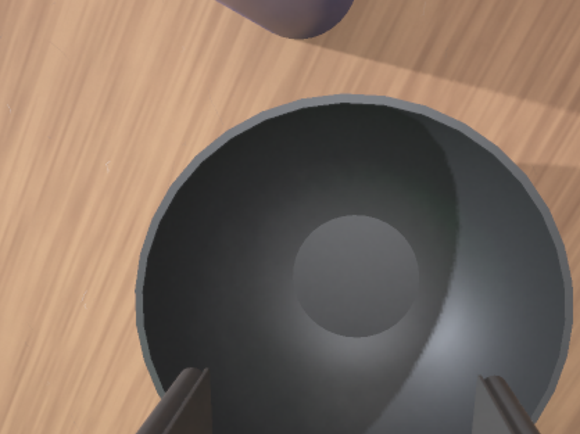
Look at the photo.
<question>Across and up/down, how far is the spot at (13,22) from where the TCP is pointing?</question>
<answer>left 16.5 centimeters, then up 12.2 centimeters</answer>
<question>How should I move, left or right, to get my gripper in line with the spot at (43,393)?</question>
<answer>left</answer>
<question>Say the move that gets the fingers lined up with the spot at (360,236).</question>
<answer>right 0.7 centimeters, then up 1.7 centimeters</answer>
